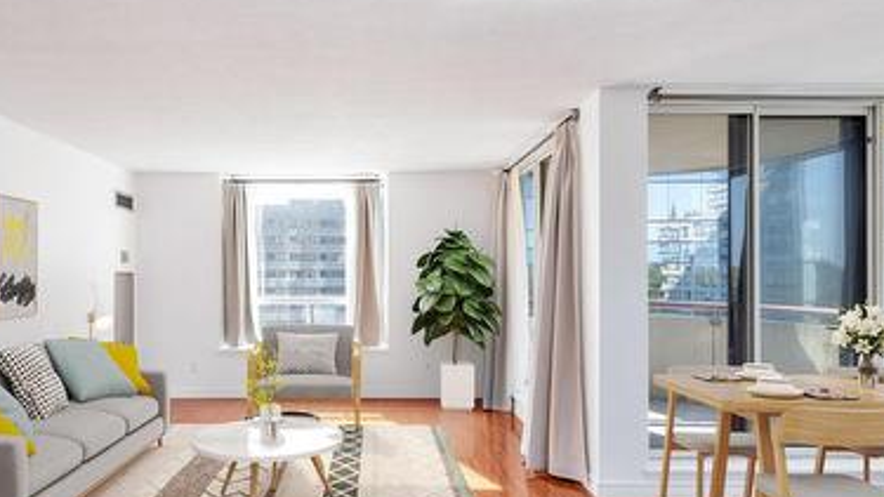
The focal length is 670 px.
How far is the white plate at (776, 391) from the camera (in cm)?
293.8
